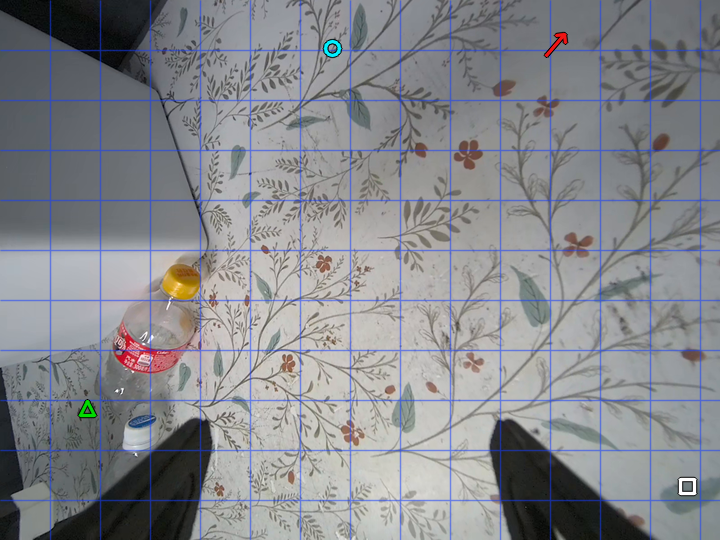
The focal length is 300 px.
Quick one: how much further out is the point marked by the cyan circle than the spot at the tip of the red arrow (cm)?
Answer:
6.5 cm
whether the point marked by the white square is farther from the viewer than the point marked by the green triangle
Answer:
no
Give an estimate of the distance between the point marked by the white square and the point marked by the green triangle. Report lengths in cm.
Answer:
62.5 cm
